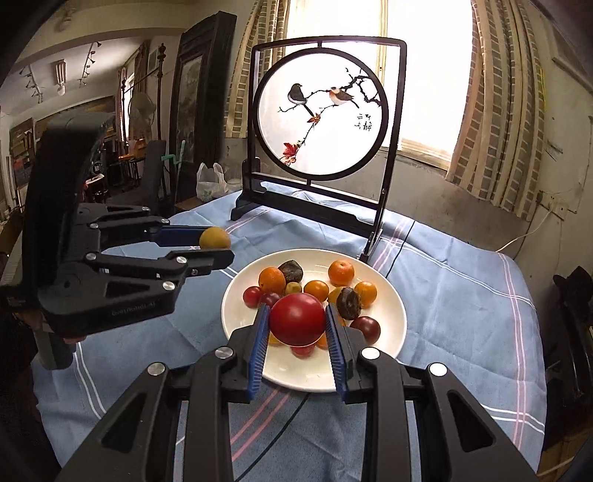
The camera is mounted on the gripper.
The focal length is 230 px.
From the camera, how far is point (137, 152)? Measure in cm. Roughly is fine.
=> 213 centimetres
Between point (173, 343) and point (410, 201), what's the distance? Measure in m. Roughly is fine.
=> 1.11 metres
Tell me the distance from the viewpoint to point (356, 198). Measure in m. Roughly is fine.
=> 0.45 metres
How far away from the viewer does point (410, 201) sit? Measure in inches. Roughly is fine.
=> 40 inches
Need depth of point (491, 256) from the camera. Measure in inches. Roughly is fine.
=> 19 inches
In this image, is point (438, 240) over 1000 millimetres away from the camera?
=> no
